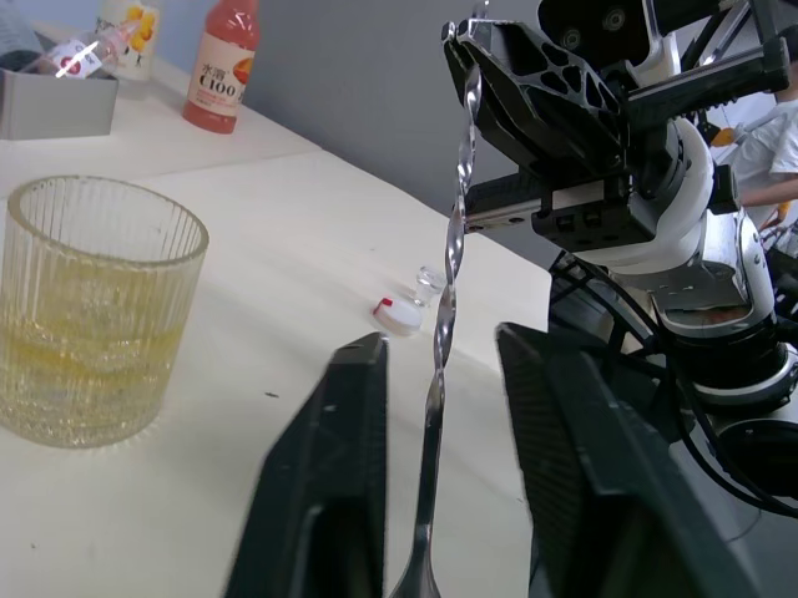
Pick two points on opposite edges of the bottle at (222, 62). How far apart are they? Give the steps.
Real span ~ 6.1 cm
Opposite edges: (197, 56), (250, 69)
Apparent span = sqrt((250 - 197)**2 + (69 - 56)**2) = 55 px
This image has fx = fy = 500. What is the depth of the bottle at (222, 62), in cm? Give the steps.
Depth = focal length * real span / apparent span = 500 * 6.1 / 55 = 55.5 cm
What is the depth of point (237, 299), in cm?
34.0
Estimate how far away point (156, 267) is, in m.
0.180
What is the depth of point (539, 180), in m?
0.182
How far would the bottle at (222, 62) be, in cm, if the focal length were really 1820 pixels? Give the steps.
Depth = focal length * real span / apparent span = 1820 * 6.1 / 55 = 201.9 cm
